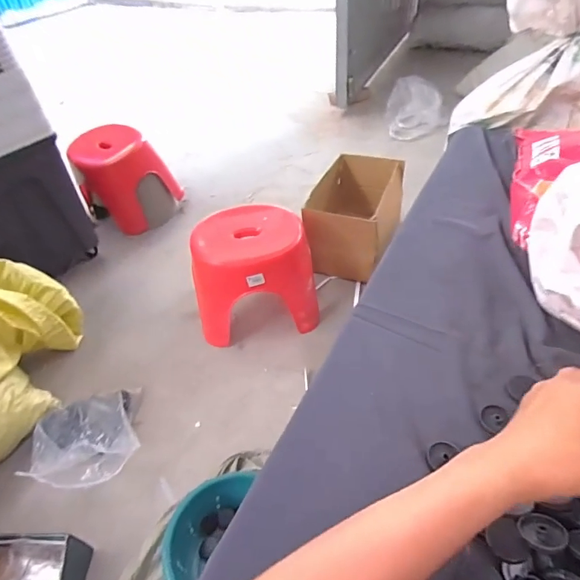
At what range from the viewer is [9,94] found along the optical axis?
3.649 ft

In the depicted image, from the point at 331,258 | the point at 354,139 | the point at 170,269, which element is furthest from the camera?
the point at 354,139

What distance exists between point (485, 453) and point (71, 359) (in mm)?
1252

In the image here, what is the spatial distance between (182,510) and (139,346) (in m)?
0.69

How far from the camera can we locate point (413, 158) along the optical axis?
6.104 feet

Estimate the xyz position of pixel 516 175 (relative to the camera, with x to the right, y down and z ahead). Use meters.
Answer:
(0.335, -0.169, 0.610)

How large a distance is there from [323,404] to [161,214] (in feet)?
4.42

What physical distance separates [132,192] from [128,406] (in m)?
0.83

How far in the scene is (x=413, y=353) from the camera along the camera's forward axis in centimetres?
47.8

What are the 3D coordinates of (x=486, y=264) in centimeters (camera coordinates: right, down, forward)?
(27.6, -3.6, 58.1)

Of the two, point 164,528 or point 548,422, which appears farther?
point 164,528

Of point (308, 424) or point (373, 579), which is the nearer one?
point (373, 579)

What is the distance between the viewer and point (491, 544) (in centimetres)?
33.8

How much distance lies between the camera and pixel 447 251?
23.83 inches

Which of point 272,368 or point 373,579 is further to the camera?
point 272,368

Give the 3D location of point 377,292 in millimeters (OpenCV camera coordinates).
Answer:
(121, 4, 569)

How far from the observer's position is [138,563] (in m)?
0.73

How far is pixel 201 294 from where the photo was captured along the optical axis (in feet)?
3.57

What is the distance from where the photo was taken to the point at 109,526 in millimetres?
840

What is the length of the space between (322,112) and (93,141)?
1.22 m

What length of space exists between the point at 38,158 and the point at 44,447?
0.90 metres

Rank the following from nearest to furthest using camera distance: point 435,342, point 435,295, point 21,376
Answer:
point 435,342 → point 435,295 → point 21,376

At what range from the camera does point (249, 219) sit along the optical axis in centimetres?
108.4
